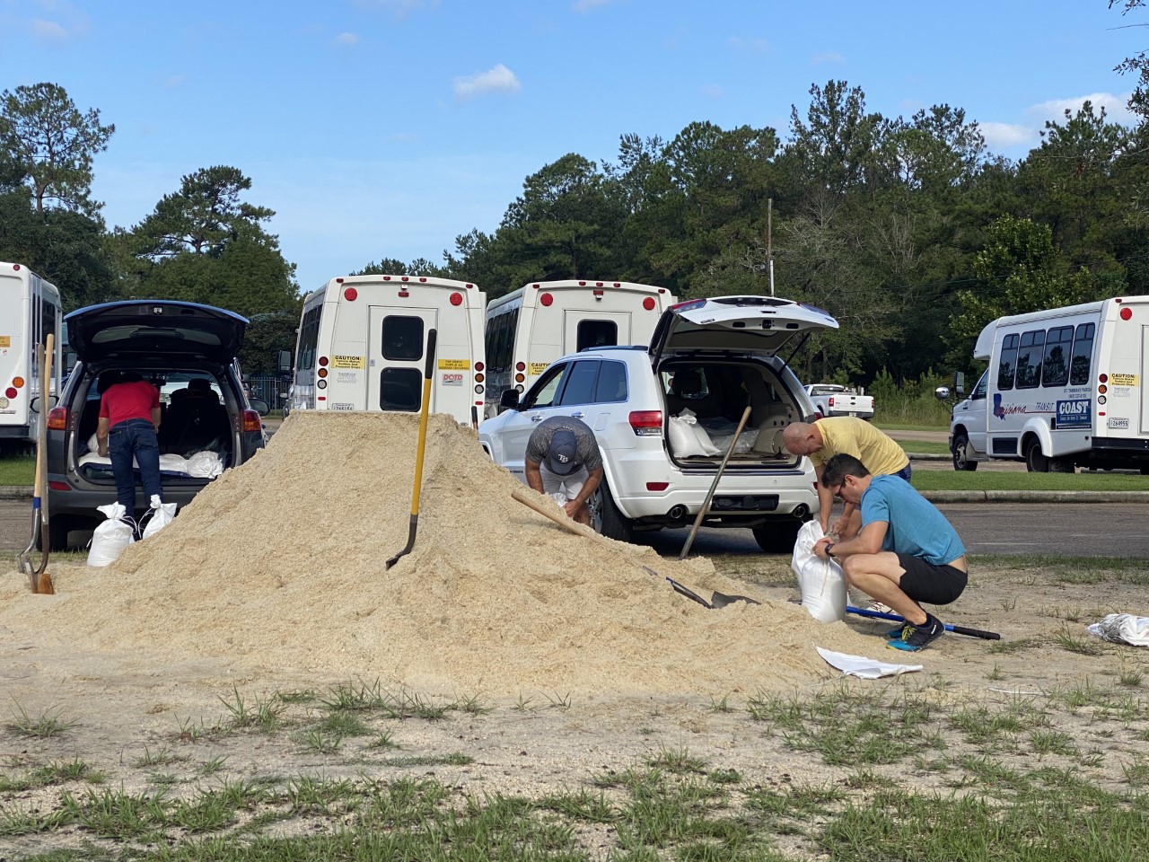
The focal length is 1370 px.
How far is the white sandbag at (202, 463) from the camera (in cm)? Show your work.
Endpoints: (185, 465), (223, 465)
Physical size: about 35.6 cm
Size in pixels = 223 - 185 = 38 px
Depth = focal length * physical size / size in pixels = 1370 * 35.6 / 38 = 1283.5 cm
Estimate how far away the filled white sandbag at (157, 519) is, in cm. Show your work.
Endpoints: (156, 494), (146, 539)
Physical size: about 35.7 cm
Size in pixels = sqrt((156 - 146)^2 + (539 - 494)^2) = 46 px
Depth = focal length * physical size / size in pixels = 1370 * 35.7 / 46 = 1063.2 cm
